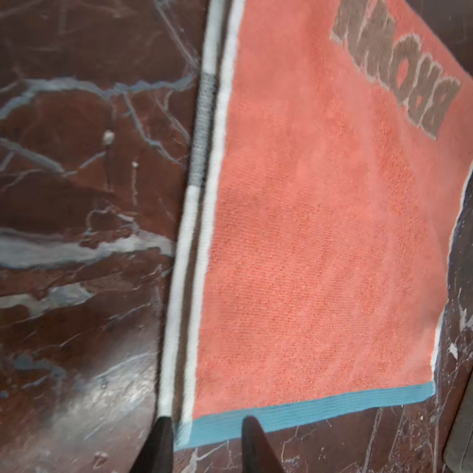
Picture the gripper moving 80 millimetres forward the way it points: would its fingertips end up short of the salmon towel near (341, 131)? yes
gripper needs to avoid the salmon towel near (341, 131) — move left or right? left
